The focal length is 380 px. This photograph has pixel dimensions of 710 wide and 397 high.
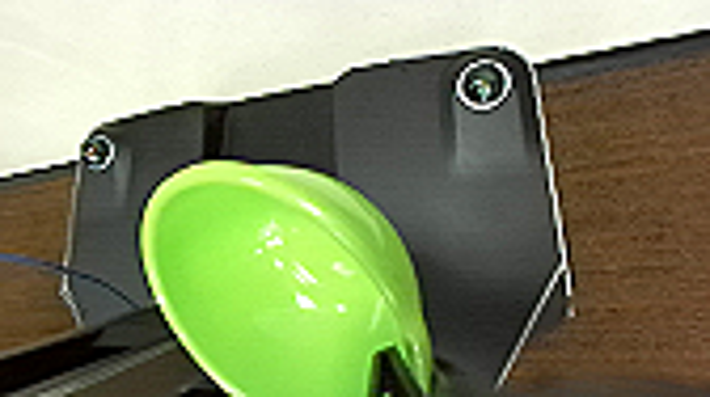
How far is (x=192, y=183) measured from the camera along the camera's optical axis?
0.457 feet

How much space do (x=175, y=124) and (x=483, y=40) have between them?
1.792 ft

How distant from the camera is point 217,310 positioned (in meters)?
0.167

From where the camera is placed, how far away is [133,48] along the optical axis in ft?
2.841

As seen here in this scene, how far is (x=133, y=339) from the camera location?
0.824 feet

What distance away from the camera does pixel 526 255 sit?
0.383m

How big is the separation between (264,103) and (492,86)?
0.317m

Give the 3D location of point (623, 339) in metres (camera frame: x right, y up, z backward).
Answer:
(0.407, -0.215, -0.576)

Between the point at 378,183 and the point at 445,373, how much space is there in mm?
324

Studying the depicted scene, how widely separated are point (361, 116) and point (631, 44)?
496 millimetres

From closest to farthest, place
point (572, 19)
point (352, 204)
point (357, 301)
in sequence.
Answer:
point (352, 204)
point (357, 301)
point (572, 19)

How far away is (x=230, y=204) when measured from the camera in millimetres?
163

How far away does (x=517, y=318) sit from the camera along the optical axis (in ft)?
1.215

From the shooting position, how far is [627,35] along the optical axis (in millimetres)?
628

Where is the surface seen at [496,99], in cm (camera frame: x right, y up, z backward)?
(15.3, 10.7, -41.1)

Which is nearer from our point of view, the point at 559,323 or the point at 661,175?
the point at 559,323

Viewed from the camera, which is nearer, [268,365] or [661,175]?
[268,365]

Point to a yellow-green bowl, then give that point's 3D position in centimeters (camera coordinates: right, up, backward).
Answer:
(276, 280), at (-3.6, -3.9, -18.0)
